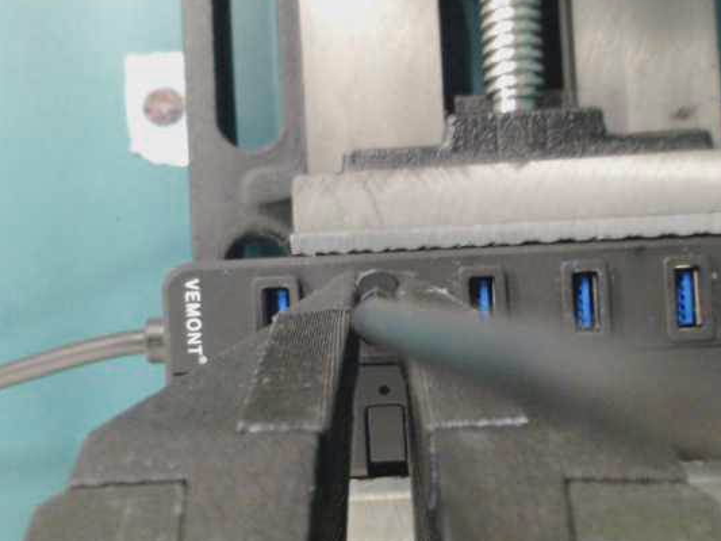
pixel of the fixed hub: column 632, row 256
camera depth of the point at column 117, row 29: 0.240 m
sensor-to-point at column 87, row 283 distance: 0.236 m
